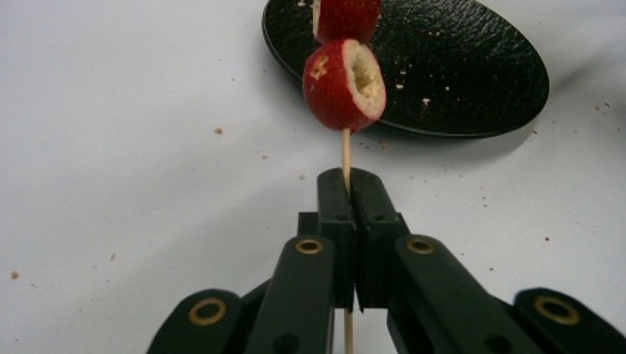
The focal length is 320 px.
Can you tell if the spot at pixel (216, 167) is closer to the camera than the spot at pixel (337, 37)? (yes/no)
no
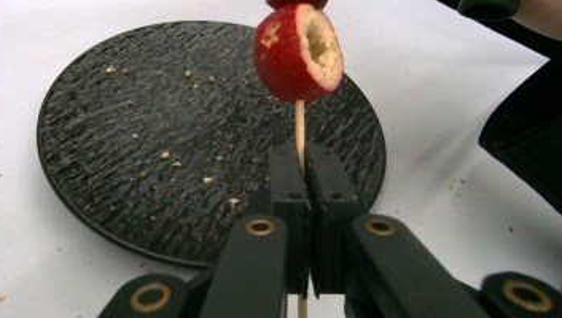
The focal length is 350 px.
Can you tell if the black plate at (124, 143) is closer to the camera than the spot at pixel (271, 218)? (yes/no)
no
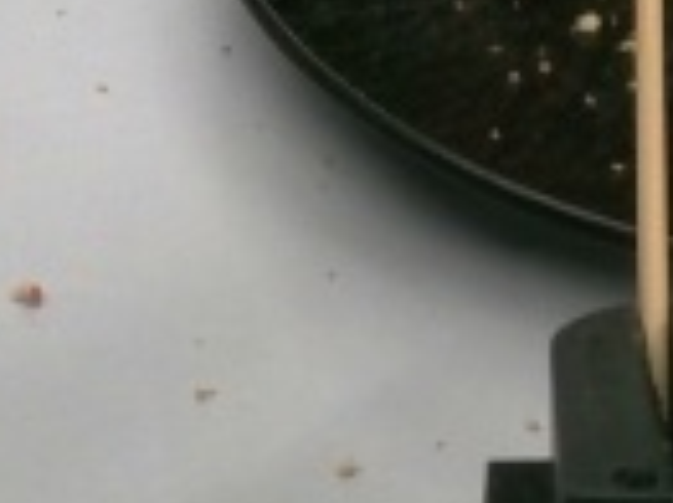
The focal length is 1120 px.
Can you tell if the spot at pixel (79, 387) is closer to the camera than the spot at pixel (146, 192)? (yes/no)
yes
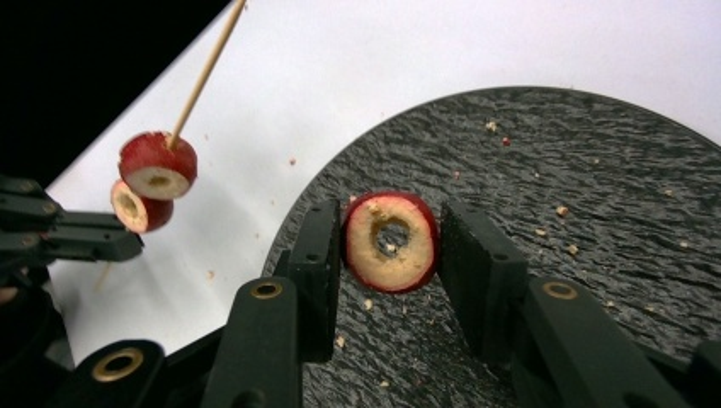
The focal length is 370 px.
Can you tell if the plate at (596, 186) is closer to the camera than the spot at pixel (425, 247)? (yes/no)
no
